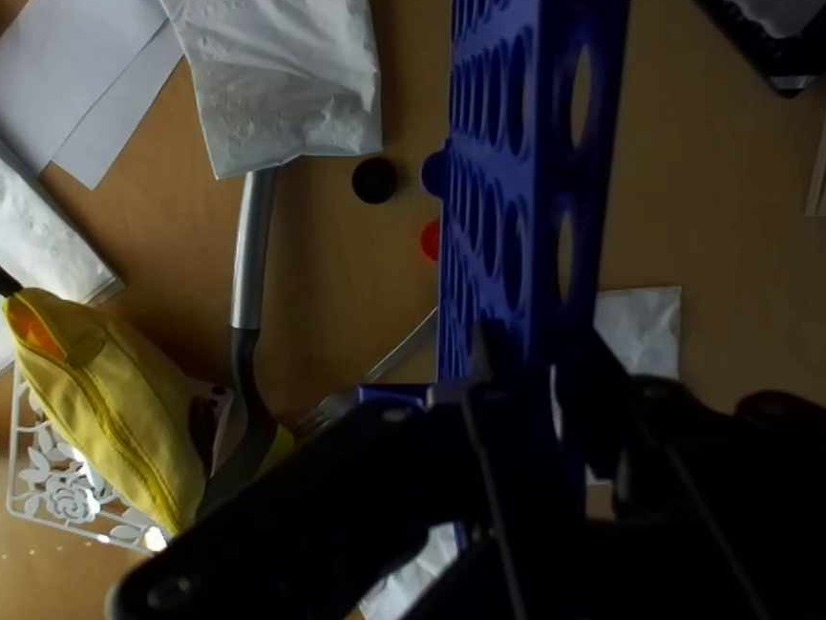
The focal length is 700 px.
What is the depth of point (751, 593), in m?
0.074
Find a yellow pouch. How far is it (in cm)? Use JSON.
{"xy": [111, 405], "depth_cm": 48.1}
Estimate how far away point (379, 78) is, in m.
0.449
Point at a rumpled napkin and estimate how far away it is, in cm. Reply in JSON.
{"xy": [283, 67], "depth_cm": 45.3}
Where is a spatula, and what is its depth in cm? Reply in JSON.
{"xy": [253, 258], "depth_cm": 47.8}
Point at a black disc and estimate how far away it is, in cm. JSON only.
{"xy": [375, 181], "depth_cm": 47.3}
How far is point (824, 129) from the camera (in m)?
0.446
